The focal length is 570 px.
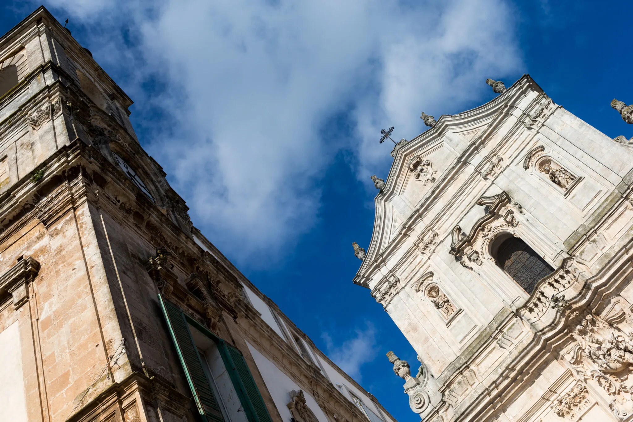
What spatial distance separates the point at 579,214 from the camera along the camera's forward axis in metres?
17.1

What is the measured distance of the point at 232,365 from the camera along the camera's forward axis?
973cm

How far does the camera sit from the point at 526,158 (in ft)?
63.5

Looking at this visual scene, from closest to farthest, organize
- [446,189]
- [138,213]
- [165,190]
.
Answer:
[138,213]
[165,190]
[446,189]

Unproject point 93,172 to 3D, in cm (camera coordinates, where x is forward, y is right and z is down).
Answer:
(1036, -409, -70)

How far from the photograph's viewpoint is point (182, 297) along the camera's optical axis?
10430 mm

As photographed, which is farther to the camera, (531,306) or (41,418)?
(531,306)

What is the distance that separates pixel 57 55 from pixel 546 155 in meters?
15.4

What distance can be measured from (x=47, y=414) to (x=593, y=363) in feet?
43.8

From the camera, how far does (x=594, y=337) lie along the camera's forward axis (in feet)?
49.8

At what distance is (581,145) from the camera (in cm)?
1769

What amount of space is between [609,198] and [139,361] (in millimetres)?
14244

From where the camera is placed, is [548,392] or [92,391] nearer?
[92,391]

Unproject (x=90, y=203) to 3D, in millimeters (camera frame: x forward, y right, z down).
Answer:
(9609, -3838, -126)

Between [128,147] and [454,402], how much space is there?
41.1ft

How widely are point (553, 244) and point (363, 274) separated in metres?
8.39

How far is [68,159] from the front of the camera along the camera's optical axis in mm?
10203

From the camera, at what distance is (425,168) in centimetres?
2300

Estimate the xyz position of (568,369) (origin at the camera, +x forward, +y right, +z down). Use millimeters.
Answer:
(15602, 6965, 4368)

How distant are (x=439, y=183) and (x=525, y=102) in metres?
4.26

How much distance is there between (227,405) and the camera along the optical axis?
9141 mm

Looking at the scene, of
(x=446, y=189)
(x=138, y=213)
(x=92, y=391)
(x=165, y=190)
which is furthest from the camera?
(x=446, y=189)

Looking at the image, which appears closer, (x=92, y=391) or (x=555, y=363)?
(x=92, y=391)
